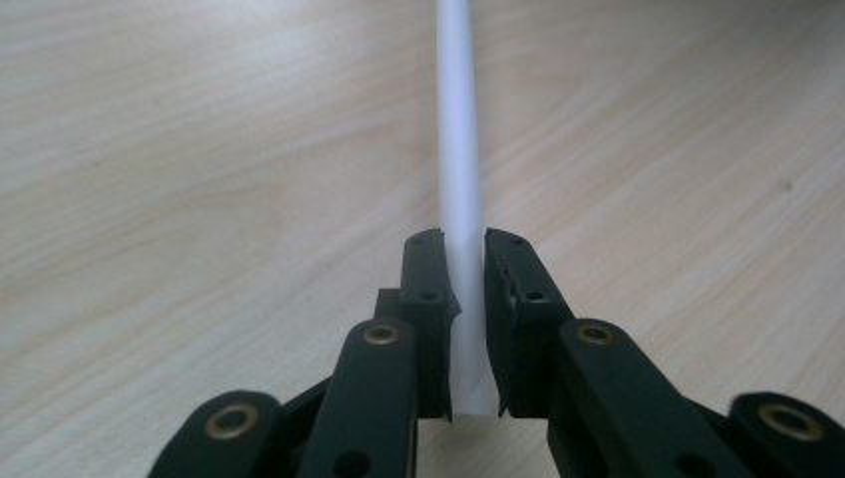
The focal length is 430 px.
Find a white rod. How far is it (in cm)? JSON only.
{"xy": [471, 377], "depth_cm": 9.5}
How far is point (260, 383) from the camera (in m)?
0.116
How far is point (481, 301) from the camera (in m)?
0.104
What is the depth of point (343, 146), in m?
0.155
